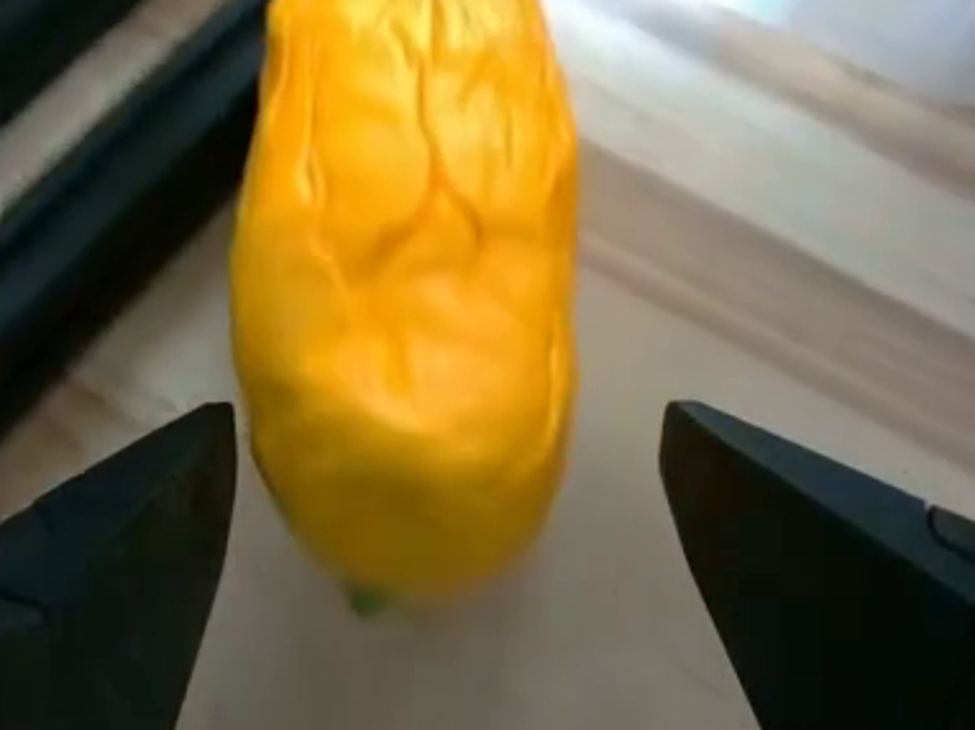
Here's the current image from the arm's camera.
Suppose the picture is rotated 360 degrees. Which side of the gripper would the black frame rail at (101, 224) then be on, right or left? Left
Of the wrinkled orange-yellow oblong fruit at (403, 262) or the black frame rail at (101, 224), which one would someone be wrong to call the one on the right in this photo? The black frame rail
